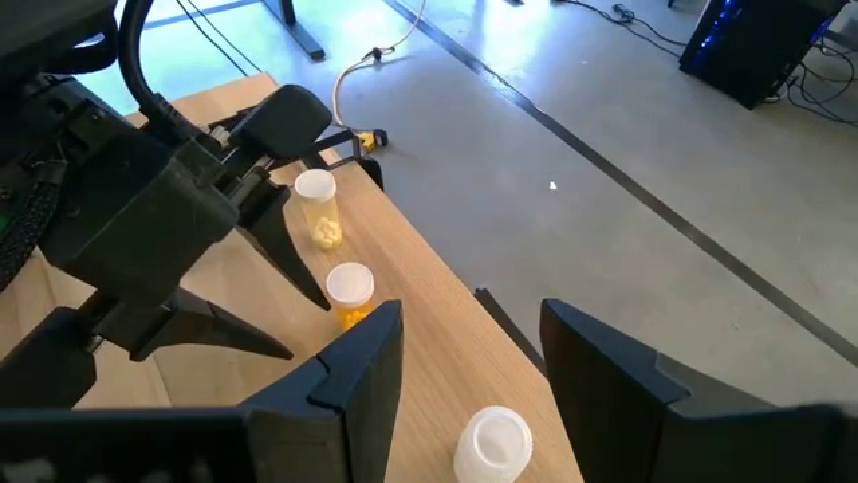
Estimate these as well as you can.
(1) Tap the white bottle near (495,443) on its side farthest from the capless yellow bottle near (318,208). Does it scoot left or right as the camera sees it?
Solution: Left
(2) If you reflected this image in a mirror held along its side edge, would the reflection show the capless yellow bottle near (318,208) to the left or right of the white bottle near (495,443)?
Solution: Right
